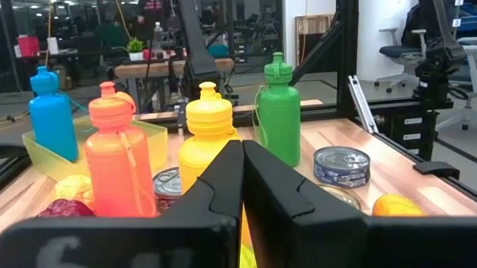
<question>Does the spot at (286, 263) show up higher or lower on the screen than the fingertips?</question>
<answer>lower</answer>
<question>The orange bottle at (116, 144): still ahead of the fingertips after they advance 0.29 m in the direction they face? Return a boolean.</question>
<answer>false</answer>
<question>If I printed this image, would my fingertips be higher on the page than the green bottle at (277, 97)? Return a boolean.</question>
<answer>false</answer>
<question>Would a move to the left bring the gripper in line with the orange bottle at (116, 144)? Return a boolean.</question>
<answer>true</answer>
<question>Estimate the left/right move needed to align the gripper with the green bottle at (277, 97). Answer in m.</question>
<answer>right: 0.090 m</answer>
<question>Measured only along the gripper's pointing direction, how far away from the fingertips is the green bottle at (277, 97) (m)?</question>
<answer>roughly 0.394 m</answer>
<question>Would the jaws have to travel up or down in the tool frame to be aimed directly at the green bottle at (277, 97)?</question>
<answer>down</answer>
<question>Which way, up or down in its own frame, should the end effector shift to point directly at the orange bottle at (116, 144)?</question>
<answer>down</answer>
